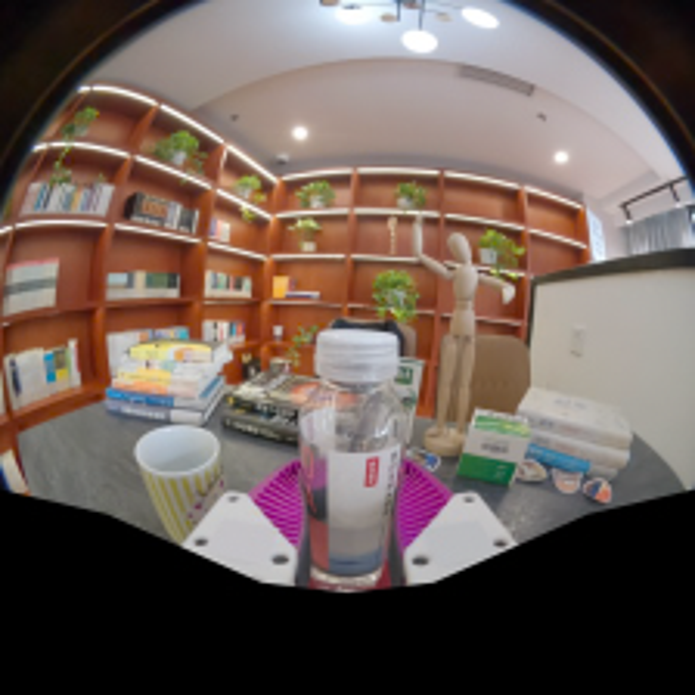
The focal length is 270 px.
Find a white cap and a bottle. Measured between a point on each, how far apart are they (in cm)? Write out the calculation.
White cap: at (349, 355), depth: about 9.9 cm
Bottle: at (352, 429), depth: about 9.7 cm
Difference across the image: about 2.7 cm
Depth difference = 9.9 - 9.7 = 0.2 cm
Distance = sqrt(difference across the image^2 + depth difference^2) = sqrt(2.7^2 + 0.2^2) = 2.7 cm
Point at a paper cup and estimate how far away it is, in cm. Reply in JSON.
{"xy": [178, 463], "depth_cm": 20.1}
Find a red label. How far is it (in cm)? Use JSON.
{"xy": [373, 463], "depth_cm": 9.7}
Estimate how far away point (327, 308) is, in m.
2.655
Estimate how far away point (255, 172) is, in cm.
213.3
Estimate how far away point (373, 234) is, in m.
2.392
